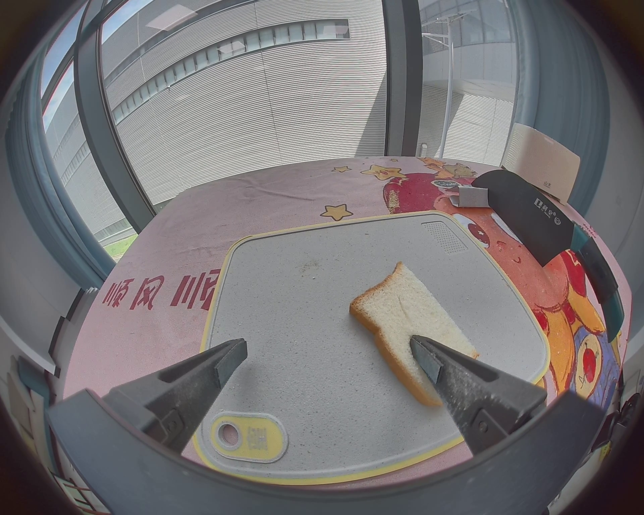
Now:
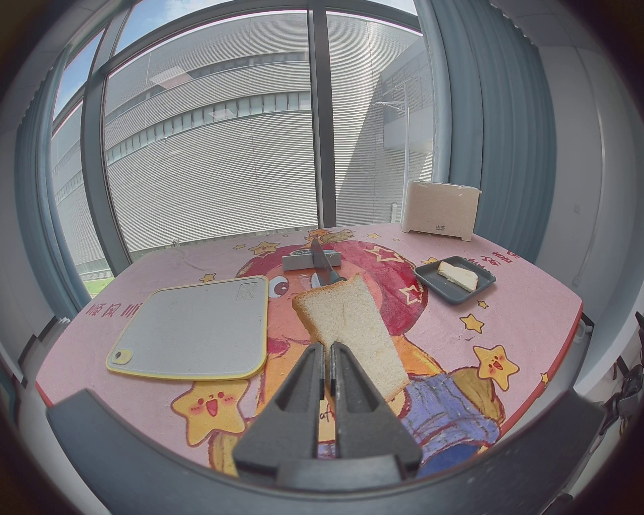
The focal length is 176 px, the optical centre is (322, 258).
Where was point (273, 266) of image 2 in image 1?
[431, 198]
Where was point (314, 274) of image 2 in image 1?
[493, 216]
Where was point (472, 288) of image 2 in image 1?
out of view
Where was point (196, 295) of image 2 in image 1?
[352, 245]
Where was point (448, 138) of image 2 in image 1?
[534, 90]
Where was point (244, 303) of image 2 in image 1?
[464, 258]
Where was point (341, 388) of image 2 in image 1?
on the gripper
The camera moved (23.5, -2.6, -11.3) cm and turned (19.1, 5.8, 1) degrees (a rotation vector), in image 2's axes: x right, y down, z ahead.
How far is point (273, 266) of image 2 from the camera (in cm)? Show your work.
Same point in image 1: (431, 198)
Lens distortion: too large to triangulate
Estimated depth: about 36.4 cm
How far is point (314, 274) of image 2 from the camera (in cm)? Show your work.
Same point in image 1: (493, 216)
Lens distortion: too large to triangulate
Estimated depth: about 32.6 cm
